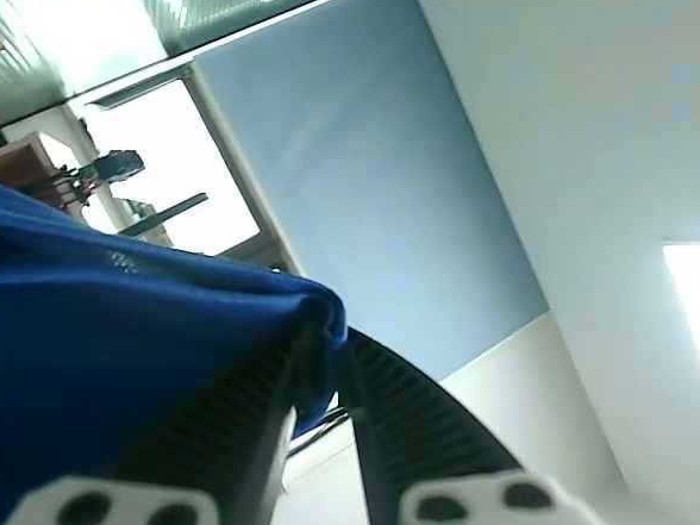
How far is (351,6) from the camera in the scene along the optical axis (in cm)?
247.2

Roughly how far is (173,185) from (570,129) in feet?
5.86

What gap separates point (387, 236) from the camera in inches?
101.81

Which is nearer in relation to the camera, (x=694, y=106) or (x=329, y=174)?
(x=694, y=106)

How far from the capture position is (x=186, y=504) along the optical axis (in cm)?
7.5

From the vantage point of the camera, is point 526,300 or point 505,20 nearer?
point 505,20

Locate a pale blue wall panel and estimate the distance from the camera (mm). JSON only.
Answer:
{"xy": [370, 172], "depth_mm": 2552}

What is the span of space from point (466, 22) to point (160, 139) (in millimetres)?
1492

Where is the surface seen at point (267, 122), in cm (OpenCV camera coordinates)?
(-38.3, -65.1, 248.7)

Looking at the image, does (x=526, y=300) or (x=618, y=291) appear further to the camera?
(x=526, y=300)

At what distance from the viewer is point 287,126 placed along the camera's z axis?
8.190 ft

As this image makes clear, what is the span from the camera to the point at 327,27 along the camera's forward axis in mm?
2473

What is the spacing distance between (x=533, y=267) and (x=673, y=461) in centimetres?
101.8

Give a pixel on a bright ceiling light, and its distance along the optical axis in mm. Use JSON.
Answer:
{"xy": [698, 310], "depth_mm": 1719}

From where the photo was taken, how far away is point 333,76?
2498mm

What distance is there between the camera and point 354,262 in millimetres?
2578

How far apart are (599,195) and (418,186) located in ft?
2.82

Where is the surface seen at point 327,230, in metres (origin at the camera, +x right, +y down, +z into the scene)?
(-0.105, -0.153, 2.553)

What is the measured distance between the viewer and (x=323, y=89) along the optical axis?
2498mm
